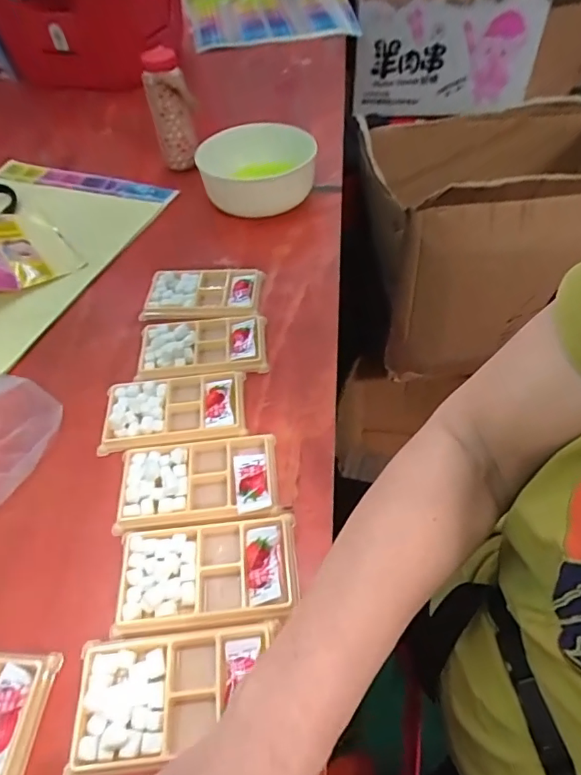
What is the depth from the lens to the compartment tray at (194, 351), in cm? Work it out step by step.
Edge pixels: (139, 351), (265, 344)
Actual size parallel to the image plane ≈ 13.5 cm
Size in pixels = √((265 − 139)² + (351 − 344)²) = 126 px
Focal length ≈ 490 px
Distance = focal length × actual size ÷ size in pixels = 490 × 13.5 ÷ 126 = 52.5 cm
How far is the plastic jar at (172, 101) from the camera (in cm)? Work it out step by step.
Edge pixels: (155, 47), (189, 169)
Actual size parallel to the image plane ≈ 19.2 cm
Size in pixels = √((189 − 155)² + (169 − 47)²) = 127 px
Distance = focal length × actual size ÷ size in pixels = 490 × 19.2 ÷ 127 = 74.1 cm
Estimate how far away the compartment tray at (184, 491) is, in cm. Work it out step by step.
Edge pixels: (119, 493), (276, 472)
Actual size parallel to the image plane ≈ 13.7 cm
Size in pixels = √((276 − 119)² + (493 − 472)²) = 158 px
Distance = focal length × actual size ÷ size in pixels = 490 × 13.7 ÷ 158 = 42.5 cm
